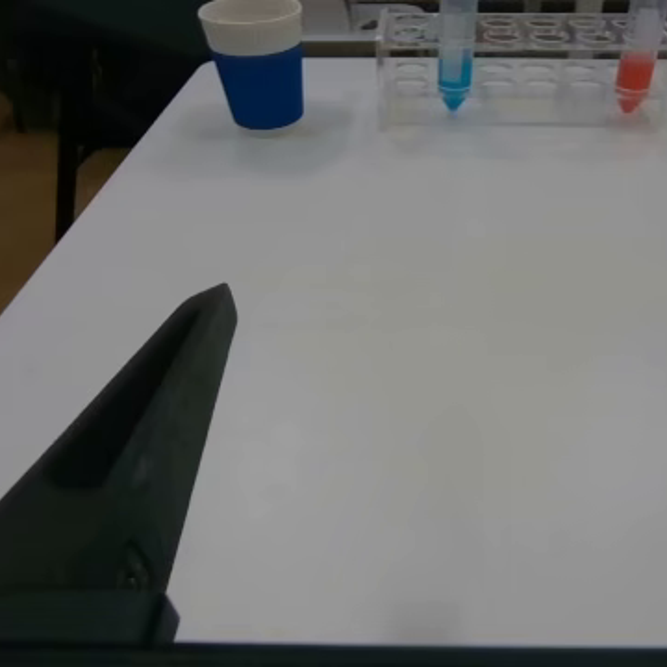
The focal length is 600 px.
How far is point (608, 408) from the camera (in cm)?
28.7
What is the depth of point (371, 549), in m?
0.236
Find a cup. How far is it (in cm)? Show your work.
Pixel: (269, 49)
Opposite edges: (216, 65), (300, 63)
Size in the image = sqrt((300 - 216)**2 + (65 - 63)**2) = 84 px
Physical size ~ 6.3 cm
Depth = focal length * physical size / size in the image = 600 * 6.3 / 84 = 45.0 cm
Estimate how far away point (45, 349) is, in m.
0.316
